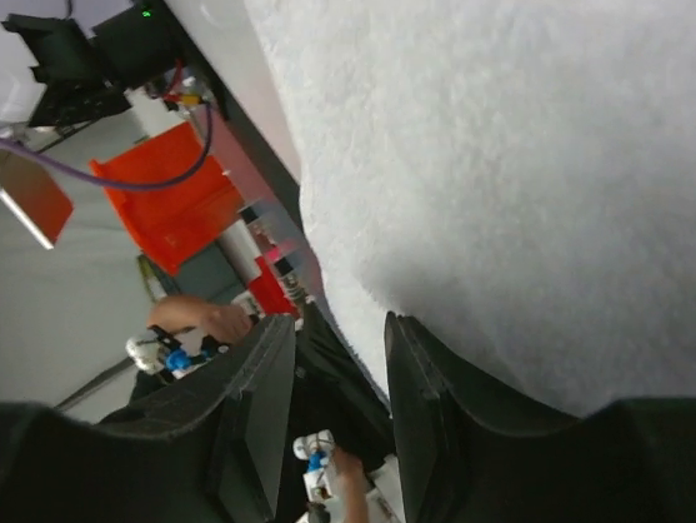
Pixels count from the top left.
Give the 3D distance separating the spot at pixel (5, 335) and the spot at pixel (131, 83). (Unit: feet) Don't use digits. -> nine feet
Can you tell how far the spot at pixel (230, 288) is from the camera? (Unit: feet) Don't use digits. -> eight feet
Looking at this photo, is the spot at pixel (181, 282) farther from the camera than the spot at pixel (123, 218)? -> yes
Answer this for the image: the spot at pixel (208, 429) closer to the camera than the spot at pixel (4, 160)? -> yes
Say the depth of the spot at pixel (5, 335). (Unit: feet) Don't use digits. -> nine feet
